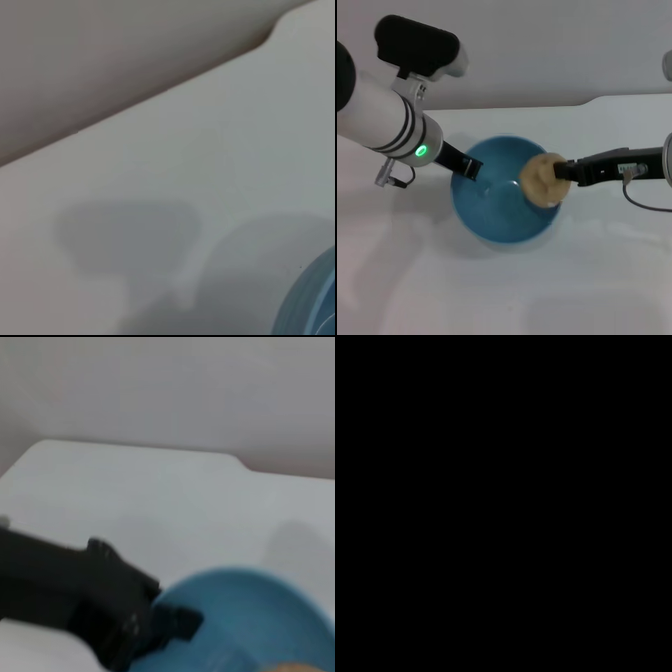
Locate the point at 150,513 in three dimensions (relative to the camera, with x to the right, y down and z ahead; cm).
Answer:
(-2.0, 1.1, 58.1)

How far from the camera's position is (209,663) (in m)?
0.393

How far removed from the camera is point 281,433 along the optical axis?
524 millimetres

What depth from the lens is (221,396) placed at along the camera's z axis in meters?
0.526

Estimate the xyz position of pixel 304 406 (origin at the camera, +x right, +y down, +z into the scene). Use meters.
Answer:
(0.132, -0.094, 0.475)

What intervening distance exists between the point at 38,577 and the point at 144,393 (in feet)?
1.131

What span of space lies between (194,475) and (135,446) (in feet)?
0.419

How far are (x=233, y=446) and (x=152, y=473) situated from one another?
0.113m

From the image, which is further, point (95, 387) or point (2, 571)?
point (95, 387)

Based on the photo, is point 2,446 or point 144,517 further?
point 2,446

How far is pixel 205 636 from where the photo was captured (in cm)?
39.5

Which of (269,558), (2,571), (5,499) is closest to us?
(2,571)

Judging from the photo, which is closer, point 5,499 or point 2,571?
point 2,571

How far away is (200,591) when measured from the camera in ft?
1.265

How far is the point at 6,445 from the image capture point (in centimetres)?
88.1

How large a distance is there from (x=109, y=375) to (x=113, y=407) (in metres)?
0.057

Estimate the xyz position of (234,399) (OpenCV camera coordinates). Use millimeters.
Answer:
(70, -110, 519)

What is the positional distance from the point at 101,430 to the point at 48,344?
0.143m

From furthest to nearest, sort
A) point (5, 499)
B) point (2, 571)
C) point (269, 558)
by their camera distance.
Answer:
point (5, 499) > point (269, 558) > point (2, 571)

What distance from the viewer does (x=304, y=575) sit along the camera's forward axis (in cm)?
44.4

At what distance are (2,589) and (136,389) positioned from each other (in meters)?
0.359

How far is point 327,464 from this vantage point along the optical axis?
52.9 centimetres

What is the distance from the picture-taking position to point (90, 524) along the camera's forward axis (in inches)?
23.74
